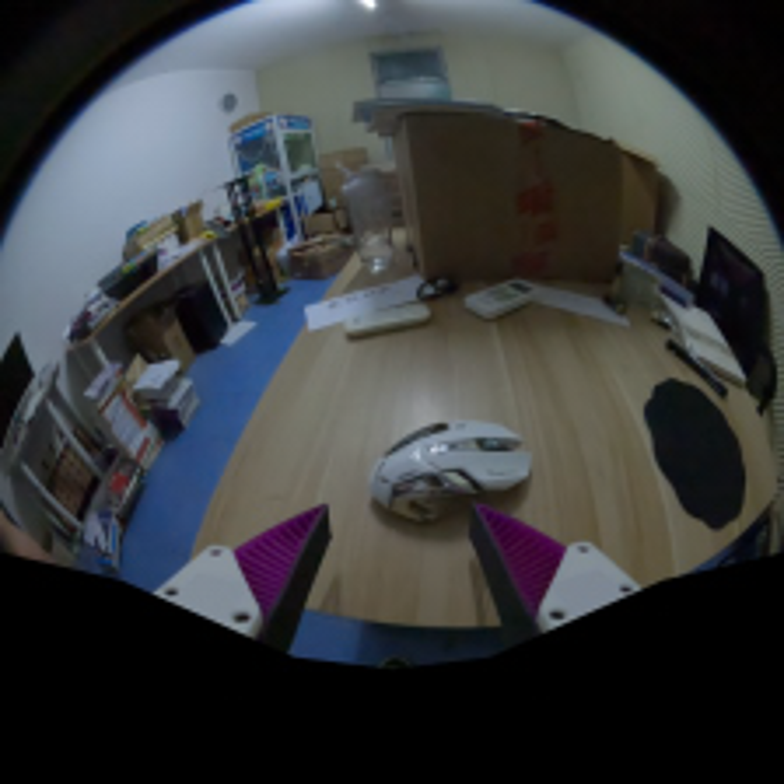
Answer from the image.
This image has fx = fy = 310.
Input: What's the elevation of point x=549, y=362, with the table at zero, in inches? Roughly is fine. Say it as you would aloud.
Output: Zero inches.
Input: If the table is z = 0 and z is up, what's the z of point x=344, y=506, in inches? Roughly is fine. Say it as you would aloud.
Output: Zero inches.
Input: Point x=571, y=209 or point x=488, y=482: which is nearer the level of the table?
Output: Point x=488, y=482.
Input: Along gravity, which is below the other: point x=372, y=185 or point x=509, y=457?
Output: Point x=509, y=457.
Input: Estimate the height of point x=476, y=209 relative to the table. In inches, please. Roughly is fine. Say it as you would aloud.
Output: Five inches.
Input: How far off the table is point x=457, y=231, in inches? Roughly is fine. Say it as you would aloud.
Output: Four inches.
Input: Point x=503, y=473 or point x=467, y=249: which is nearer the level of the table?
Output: Point x=503, y=473.
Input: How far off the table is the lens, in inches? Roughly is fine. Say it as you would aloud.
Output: Nine inches.
